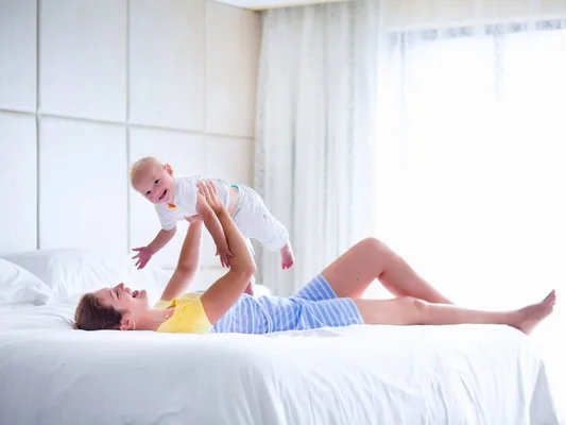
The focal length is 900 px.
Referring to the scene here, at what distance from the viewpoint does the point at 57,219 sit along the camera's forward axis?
4123 mm

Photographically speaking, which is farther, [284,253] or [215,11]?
[215,11]

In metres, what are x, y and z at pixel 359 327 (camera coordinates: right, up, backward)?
(0.24, -0.36, -2.79)

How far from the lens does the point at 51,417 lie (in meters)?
2.13

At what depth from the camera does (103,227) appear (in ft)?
14.4

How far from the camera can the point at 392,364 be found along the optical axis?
236 cm

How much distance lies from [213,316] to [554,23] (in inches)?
118

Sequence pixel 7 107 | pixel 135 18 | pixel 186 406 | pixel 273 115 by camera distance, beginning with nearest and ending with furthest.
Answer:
1. pixel 186 406
2. pixel 7 107
3. pixel 135 18
4. pixel 273 115

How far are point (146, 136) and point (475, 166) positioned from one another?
1778 mm

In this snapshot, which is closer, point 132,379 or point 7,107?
point 132,379

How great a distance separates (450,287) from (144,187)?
7.86 feet

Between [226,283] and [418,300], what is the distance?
82cm

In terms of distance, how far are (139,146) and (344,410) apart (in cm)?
276

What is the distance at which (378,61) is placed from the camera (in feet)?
16.8

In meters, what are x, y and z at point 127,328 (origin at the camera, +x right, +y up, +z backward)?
(-0.45, -0.34, -2.61)

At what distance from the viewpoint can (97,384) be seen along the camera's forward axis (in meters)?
2.10

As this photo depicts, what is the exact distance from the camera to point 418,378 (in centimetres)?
241

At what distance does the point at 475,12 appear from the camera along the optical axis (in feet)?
15.9

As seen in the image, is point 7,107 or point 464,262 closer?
point 7,107

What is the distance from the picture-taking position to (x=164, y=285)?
397cm

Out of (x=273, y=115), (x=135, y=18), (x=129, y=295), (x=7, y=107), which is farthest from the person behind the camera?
(x=273, y=115)

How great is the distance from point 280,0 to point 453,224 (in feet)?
5.40

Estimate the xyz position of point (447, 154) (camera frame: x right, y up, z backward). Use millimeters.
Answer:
(910, 320, -4963)
